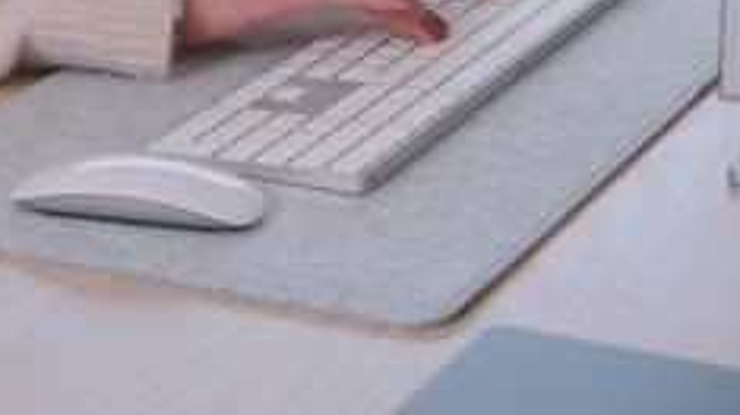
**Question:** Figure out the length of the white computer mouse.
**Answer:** 10 cm.

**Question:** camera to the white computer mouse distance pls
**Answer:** About 131 cm.

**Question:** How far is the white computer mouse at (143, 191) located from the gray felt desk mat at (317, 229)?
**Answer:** Around 7 cm.

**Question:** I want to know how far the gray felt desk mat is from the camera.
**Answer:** It's 132 cm away.

